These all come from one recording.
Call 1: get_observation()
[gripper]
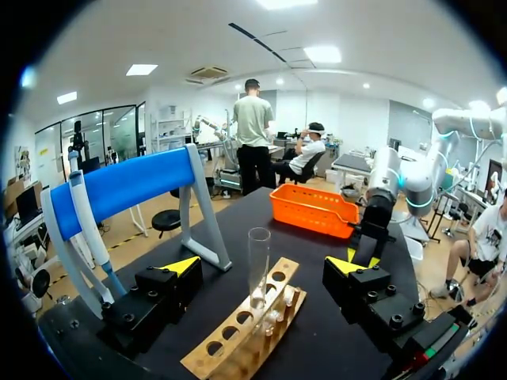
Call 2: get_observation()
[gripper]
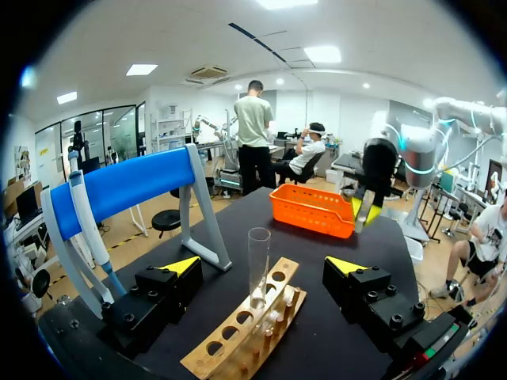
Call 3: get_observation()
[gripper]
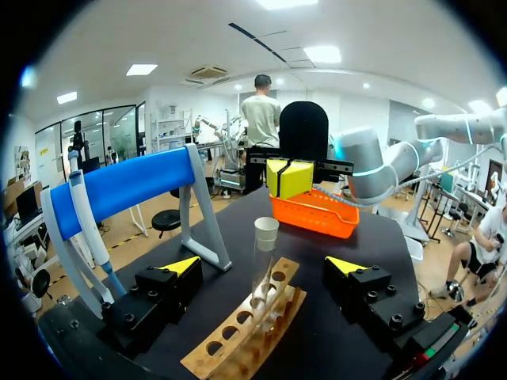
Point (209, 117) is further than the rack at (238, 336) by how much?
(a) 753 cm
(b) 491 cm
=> (b) 491 cm
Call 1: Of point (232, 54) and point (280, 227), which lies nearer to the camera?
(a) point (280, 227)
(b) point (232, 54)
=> (a) point (280, 227)
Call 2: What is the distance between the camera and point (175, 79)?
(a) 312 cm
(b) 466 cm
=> (a) 312 cm
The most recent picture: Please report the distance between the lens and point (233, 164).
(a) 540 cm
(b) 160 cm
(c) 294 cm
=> (c) 294 cm
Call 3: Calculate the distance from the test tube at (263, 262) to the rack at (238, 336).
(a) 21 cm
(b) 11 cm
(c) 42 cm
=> (b) 11 cm
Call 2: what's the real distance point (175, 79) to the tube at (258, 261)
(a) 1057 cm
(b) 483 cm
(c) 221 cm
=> (b) 483 cm
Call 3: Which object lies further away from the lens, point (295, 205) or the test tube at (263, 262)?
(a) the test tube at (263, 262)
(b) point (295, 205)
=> (b) point (295, 205)
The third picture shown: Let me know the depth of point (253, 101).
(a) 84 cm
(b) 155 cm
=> (b) 155 cm
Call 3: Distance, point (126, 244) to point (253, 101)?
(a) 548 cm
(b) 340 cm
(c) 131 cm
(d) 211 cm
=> (d) 211 cm
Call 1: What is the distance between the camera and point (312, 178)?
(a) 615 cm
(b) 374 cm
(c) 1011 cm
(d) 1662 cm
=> (b) 374 cm
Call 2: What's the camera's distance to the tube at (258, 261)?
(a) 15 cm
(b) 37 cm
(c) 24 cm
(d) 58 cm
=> (a) 15 cm
